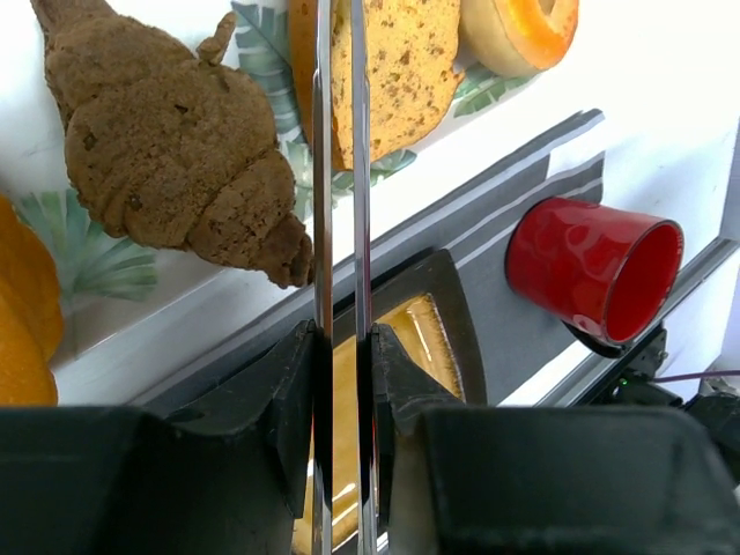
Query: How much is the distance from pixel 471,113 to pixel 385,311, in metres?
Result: 0.131
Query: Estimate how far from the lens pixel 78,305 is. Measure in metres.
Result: 0.191
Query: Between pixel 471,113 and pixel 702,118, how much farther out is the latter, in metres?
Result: 0.159
